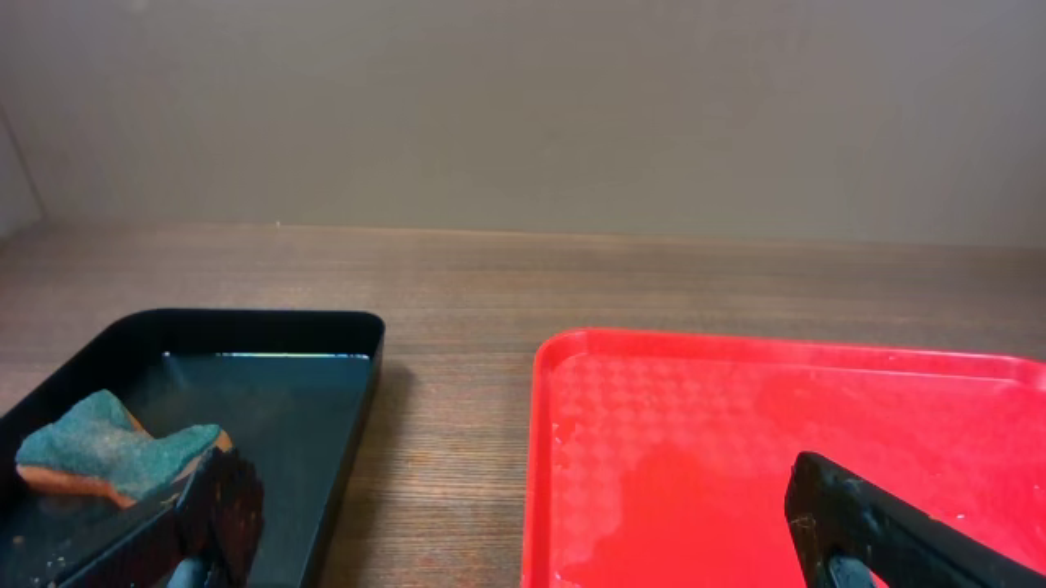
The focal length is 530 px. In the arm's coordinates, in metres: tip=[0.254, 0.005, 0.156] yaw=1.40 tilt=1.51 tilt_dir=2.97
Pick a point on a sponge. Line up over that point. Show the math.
Sponge: at (92, 454)
Spot straight below the gripper: below the picture
Offset right in the picture ≈ -0.212 m
Offset up in the picture ≈ 0.125 m
Picture right, in the arm's axes = (cos(yaw), sin(yaw)) = (cos(1.40), sin(1.40)) = (0.170, 0.985)
Picture up, in the arm's axes = (-sin(yaw), cos(yaw)) = (-0.985, 0.170)
Move = offset right * picture right + offset up * picture up = -0.212 * (0.170, 0.985) + 0.125 * (-0.985, 0.170) = (-0.159, -0.188) m
New position = tip + move = (0.254, 0.005) + (-0.159, -0.188) = (0.095, -0.183) m
Distance to move = sqrt((-0.159)^2 + (-0.188)^2) = 0.246 m
Already lined up (within 0.02 m)? 0.246 >= 0.02, so no
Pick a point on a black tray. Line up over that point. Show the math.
Black tray: at (267, 373)
Spot straight below the gripper: below the picture
Offset right in the picture ≈ -0.172 m
Offset up in the picture ≈ 0.227 m
Picture right, in the arm's axes = (cos(yaw), sin(yaw)) = (cos(1.40), sin(1.40)) = (0.170, 0.985)
Picture up, in the arm's axes = (-sin(yaw), cos(yaw)) = (-0.985, 0.170)
Move = offset right * picture right + offset up * picture up = -0.172 * (0.170, 0.985) + 0.227 * (-0.985, 0.170) = (-0.253, -0.131) m
New position = tip + move = (0.254, 0.005) + (-0.253, -0.131) = (0.001, -0.126) m
Distance to move = sqrt((-0.253)^2 + (-0.131)^2) = 0.285 m
Already lined up (within 0.02 m)? 0.285 >= 0.02, so no
